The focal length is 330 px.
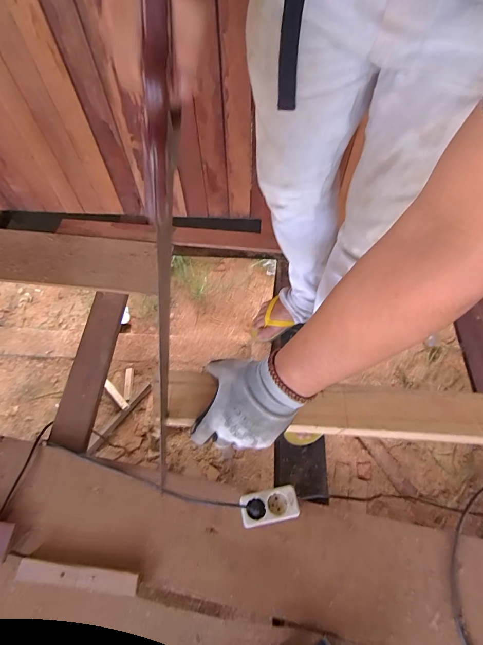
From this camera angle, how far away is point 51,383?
1.714 meters

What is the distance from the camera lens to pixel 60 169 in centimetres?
94.7

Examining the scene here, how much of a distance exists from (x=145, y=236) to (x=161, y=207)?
0.805 meters

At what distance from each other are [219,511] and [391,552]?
0.330 metres

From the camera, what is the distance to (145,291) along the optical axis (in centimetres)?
94.7

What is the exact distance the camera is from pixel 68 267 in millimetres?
985

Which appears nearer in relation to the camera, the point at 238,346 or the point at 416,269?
the point at 416,269

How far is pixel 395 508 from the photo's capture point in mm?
1387

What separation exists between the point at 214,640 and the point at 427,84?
0.858 m

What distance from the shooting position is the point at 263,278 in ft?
6.600

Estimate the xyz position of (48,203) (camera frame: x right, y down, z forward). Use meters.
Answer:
(-0.601, -0.370, 1.036)

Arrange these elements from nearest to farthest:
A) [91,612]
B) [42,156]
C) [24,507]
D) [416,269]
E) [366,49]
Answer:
1. [416,269]
2. [366,49]
3. [91,612]
4. [24,507]
5. [42,156]

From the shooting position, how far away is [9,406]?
1.687 metres

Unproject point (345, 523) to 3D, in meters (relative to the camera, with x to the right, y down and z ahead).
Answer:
(0.204, 0.396, 0.656)

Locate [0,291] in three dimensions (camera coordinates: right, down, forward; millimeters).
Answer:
(-1466, -189, 2029)

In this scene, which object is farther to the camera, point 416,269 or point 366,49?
point 366,49

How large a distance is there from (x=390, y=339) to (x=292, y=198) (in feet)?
1.139

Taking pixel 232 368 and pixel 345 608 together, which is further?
pixel 345 608

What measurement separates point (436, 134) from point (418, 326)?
263 millimetres

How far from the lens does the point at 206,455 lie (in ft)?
5.031

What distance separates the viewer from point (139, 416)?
1595 mm

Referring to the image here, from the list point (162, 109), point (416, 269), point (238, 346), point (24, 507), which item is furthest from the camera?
point (238, 346)

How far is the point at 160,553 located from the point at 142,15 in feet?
2.525
